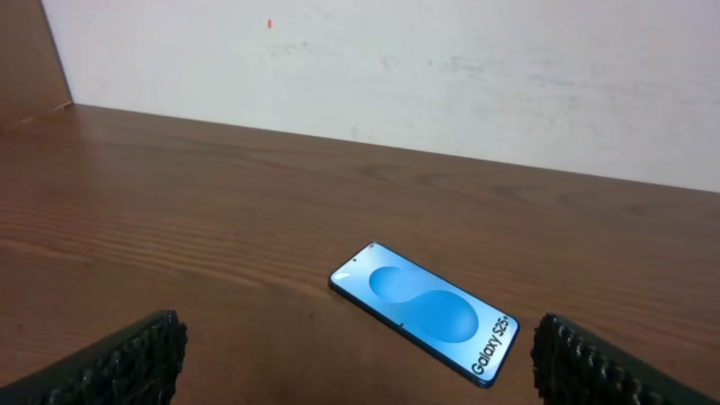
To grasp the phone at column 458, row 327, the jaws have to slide right.
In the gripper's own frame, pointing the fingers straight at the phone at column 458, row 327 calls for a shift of 7.8 cm to the right and 14.9 cm down.
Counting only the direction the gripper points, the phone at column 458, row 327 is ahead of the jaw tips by 15.0 cm.
